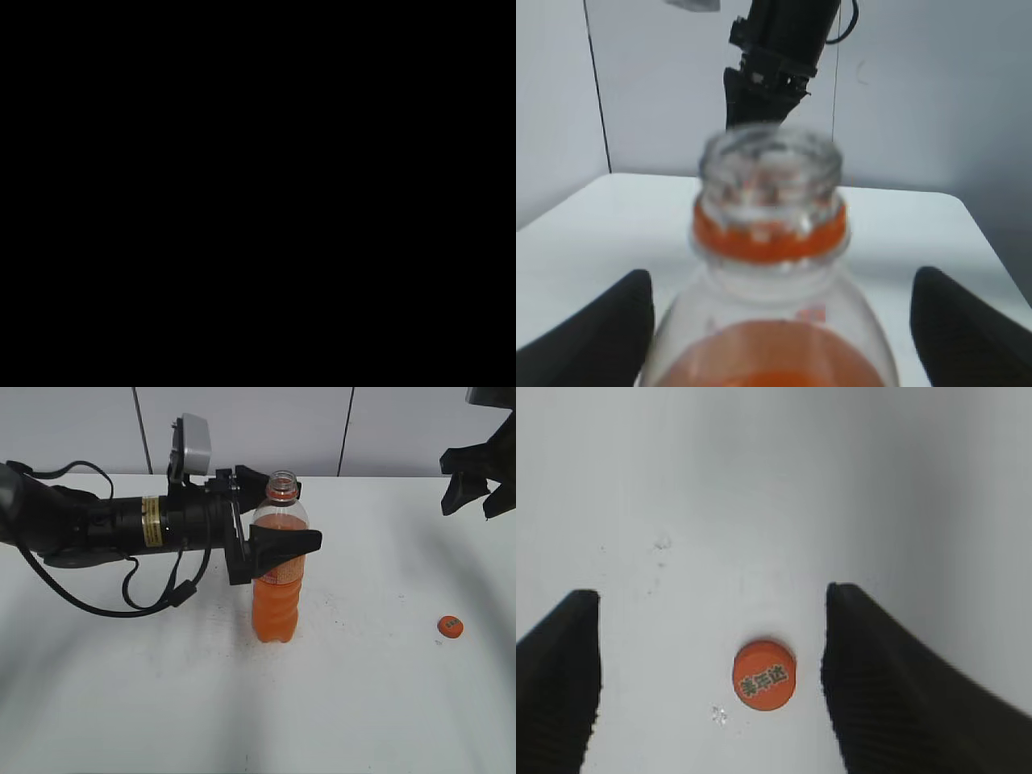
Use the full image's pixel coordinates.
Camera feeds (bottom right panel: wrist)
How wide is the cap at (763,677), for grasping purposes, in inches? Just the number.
1.1
